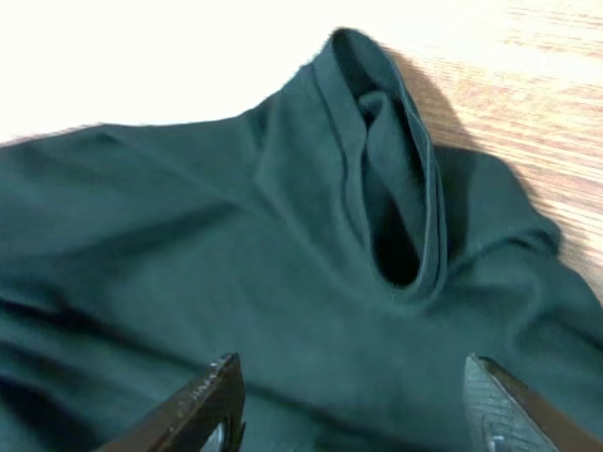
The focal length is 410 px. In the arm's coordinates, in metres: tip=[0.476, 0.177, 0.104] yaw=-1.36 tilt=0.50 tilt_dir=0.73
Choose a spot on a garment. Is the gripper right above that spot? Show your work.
Garment: pixel (293, 239)
Going straight down, the gripper lands at: (421, 299)
Offset right in the picture ≈ -0.071 m
Offset up in the picture ≈ 0.027 m
Picture right, in the arm's axes = (cos(yaw), sin(yaw)) = (cos(-1.36), sin(-1.36)) = (0.209, -0.978)
Picture up, in the arm's axes = (-sin(yaw), cos(yaw)) = (0.978, 0.209)
Move = offset right * picture right + offset up * picture up = -0.071 * (0.209, -0.978) + 0.027 * (0.978, 0.209) = (0.012, 0.075) m
Goal = tip + move = (0.476, 0.177) + (0.012, 0.075) = (0.488, 0.252) m
Length of the move = sqrt(0.012^2 + 0.075^2) = 0.076 m
Lined up (within 0.02 m)? 0.076 >= 0.02, so no
